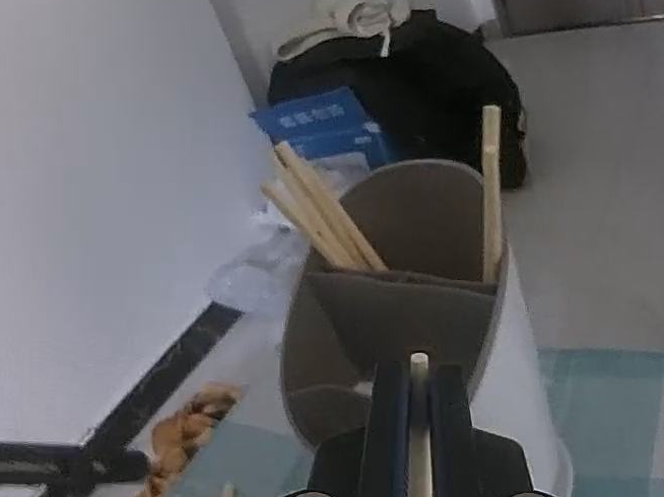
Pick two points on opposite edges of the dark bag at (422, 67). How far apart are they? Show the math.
True span ≈ 29.8 cm
Edge pixels: (391, 143), (441, 21)
Span in the image = √((441 − 391)² + (143 − 21)²) = 132 px
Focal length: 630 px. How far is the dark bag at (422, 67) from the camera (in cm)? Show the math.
Distance = focal length × true span / span in the image = 630 × 29.8 / 132 = 142.2 cm
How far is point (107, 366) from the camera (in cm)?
107.6
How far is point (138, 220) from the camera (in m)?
1.156
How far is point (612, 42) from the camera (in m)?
2.176
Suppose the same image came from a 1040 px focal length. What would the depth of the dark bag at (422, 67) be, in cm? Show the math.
Distance = focal length × true span / span in the image = 1040 × 29.8 / 132 = 234.8 cm
